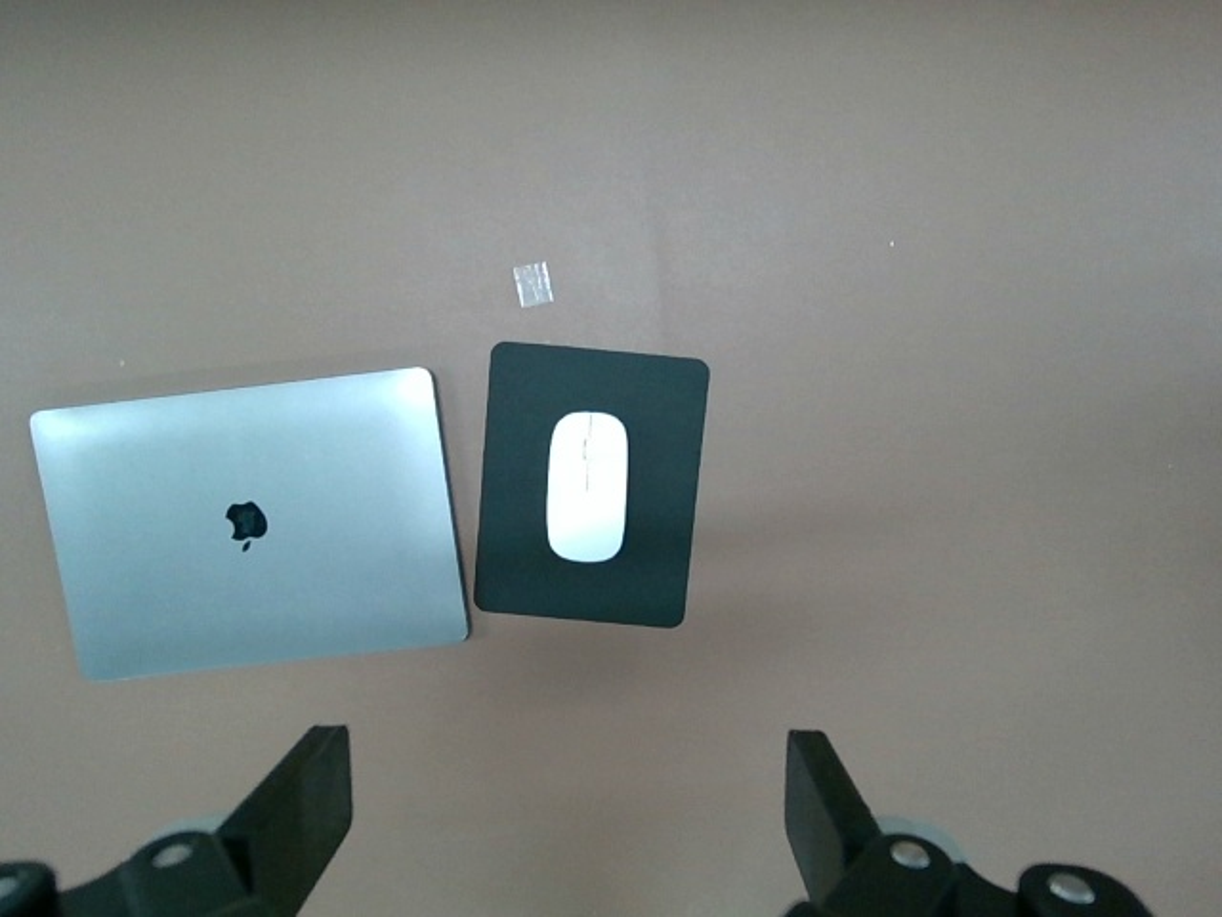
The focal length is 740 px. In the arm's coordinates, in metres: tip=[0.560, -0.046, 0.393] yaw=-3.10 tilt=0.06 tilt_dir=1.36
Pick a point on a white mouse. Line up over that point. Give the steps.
White mouse: at (587, 459)
Where the gripper would land: (611, 474)
Offset right in the image ~ -0.017 m
Offset up in the image ~ 0.013 m
Image right, in the arm's axes = (cos(yaw), sin(yaw)) = (cos(-3.10), sin(-3.10)) = (-0.999, -0.042)
Image up, in the arm's axes = (-sin(yaw), cos(yaw)) = (0.042, -0.999)
Move = offset right * image right + offset up * image up = -0.017 * (-0.999, -0.042) + 0.013 * (0.042, -0.999) = (0.018, -0.012) m
Goal = tip + move = (0.560, -0.046) + (0.018, -0.012) = (0.578, -0.058) m
Length of the move = sqrt(0.018**2 + (-0.012)**2) = 0.022 m
Lined up already (within 0.02 m)? 0.022 >= 0.02, so no
